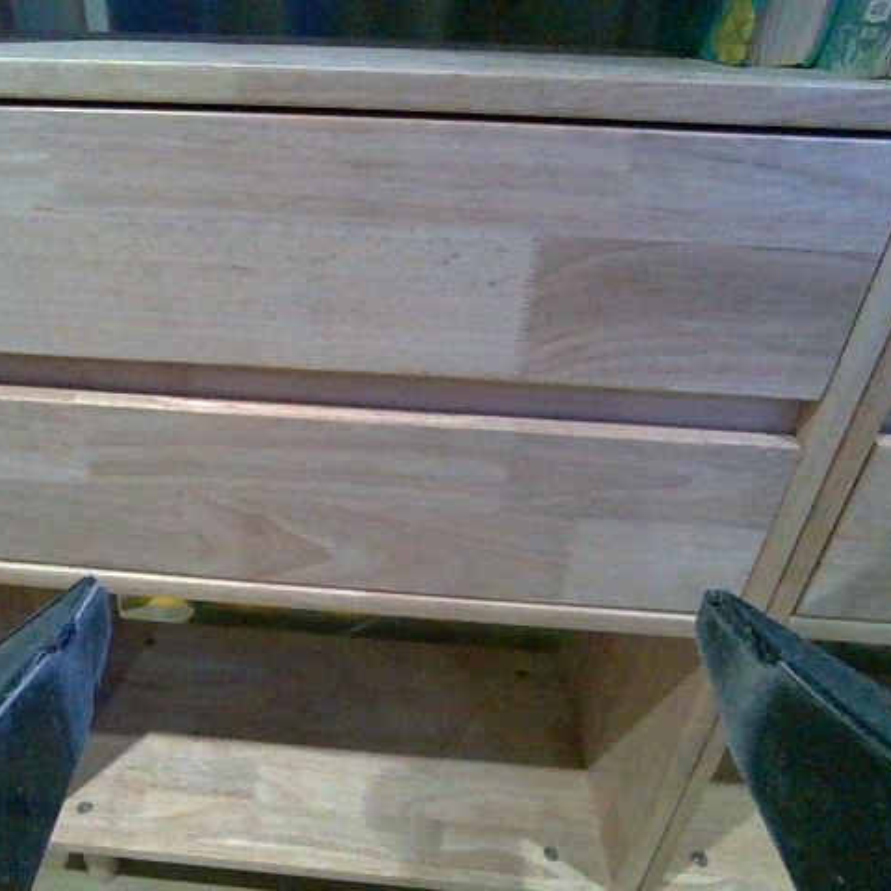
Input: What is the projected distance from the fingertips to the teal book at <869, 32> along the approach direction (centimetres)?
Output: Roughly 33.8 cm.
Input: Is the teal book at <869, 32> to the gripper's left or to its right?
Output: Right.
